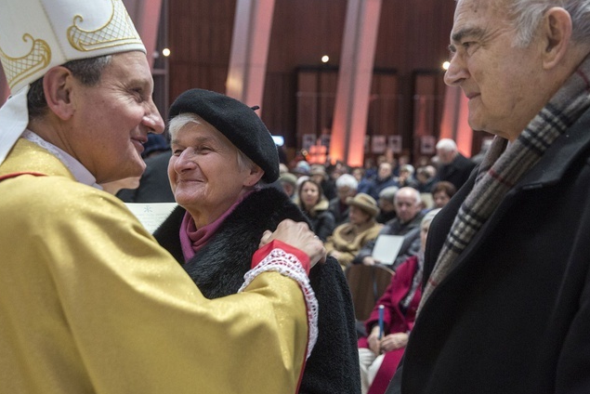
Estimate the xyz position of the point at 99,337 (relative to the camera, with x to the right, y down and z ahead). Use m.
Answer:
(-0.33, 0.24, 1.26)

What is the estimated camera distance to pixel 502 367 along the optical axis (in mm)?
1261

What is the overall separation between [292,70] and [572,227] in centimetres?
2081

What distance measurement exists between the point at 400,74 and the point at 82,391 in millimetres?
21898

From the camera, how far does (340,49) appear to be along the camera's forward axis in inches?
866

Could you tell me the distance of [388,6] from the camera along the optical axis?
2218 cm

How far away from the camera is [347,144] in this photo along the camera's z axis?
717 inches

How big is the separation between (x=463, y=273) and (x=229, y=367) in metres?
0.45

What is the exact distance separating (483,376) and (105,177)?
86 centimetres

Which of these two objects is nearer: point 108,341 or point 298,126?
point 108,341

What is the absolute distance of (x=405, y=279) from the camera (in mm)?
4434

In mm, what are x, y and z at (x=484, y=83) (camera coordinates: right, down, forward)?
(355, -214, 1403)

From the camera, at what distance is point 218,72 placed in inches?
809

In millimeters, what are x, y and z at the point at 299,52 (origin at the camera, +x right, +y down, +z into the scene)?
(133, -4201, 21601)

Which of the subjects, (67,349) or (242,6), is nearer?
(67,349)

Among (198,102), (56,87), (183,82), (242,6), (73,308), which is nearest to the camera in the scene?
(73,308)

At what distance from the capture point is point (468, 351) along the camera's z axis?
1298 mm

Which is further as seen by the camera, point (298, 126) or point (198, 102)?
point (298, 126)

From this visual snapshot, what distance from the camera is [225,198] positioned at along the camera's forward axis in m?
2.13

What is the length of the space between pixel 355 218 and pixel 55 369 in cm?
591

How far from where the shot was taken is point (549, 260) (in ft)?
4.04

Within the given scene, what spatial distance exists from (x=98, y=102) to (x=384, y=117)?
21.3 metres

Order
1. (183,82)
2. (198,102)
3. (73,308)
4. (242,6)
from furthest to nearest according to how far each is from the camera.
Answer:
(183,82)
(242,6)
(198,102)
(73,308)
